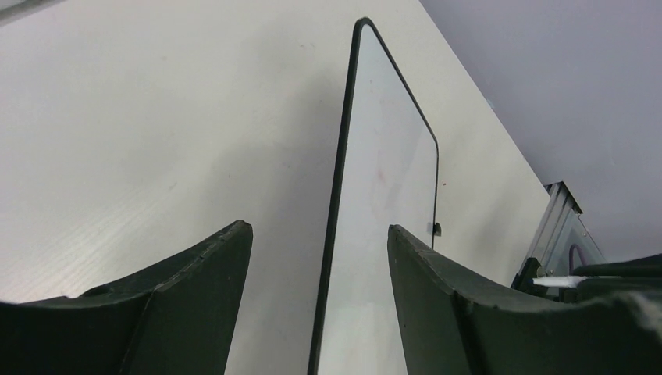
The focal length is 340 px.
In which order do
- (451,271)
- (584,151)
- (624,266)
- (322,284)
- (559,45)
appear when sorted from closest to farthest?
(451,271), (322,284), (624,266), (559,45), (584,151)

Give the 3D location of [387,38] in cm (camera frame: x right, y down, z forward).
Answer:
(9.4, -24.6, 54.1)

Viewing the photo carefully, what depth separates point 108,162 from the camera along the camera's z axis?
0.328 metres

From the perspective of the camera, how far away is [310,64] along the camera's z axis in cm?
46.1

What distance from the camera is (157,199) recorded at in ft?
1.129

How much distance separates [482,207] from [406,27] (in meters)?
0.335

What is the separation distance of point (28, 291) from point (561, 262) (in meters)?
0.843

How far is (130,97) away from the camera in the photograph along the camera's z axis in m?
0.347

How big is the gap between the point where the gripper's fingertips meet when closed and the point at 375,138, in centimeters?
16.3

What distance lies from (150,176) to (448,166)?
1.458 ft

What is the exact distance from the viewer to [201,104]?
1.247 feet

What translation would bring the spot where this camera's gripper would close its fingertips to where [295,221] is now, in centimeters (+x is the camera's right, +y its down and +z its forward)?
(-3.6, 2.0, 26.6)

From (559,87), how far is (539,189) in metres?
0.205

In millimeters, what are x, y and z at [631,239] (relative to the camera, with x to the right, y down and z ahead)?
(656, 103, 722)

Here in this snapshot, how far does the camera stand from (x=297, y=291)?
1.321ft

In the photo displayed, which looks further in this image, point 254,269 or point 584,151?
point 584,151

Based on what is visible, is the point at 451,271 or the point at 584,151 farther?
the point at 584,151

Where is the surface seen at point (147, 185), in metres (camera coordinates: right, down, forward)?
(-0.185, -0.006, 0.342)

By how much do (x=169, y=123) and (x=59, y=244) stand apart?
0.500 feet

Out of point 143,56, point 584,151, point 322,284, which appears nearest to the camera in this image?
point 322,284

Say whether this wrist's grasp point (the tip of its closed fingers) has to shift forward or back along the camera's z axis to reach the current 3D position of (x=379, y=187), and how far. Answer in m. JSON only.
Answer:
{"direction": "forward", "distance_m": 0.153}

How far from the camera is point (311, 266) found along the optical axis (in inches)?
16.42

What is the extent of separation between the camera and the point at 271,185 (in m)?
0.407

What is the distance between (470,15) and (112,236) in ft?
2.180

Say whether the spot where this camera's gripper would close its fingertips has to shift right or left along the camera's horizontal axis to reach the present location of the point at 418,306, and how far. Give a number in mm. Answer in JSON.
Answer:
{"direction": "right", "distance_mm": 30}

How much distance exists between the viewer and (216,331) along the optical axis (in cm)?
10.8

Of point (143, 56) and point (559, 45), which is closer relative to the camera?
point (143, 56)
